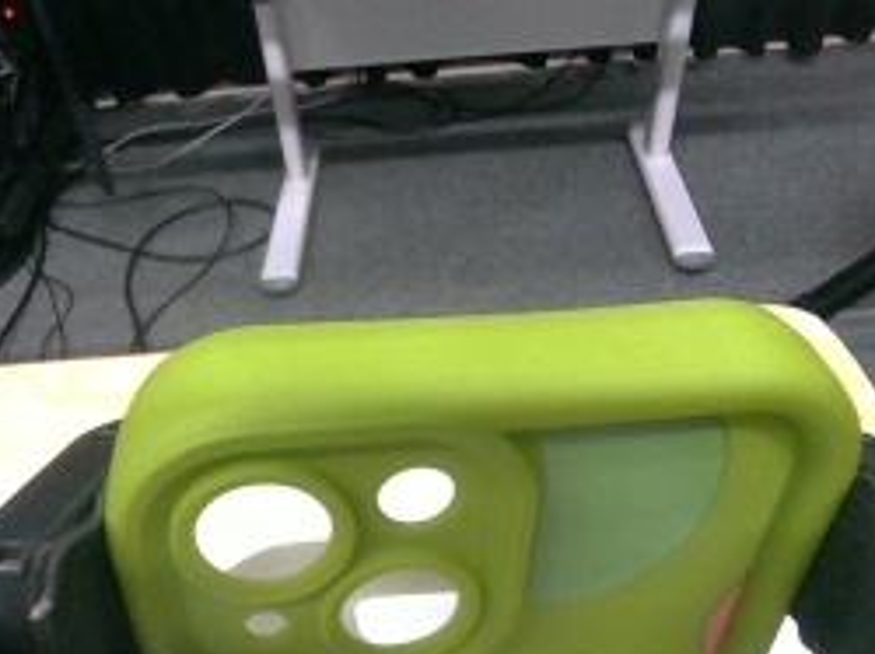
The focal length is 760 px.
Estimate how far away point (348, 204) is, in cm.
158.7
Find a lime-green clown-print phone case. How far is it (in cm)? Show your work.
Pixel: (470, 519)
Endpoints: (120, 570), (803, 570)
Size in the image = 803 - 120 = 683 px
Real size ≈ 7.1 cm
Distance from the camera = focal length · real size / size in the image = 760 · 7.1 / 683 = 7.9 cm
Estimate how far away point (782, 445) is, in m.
0.074
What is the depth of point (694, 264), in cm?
134.0
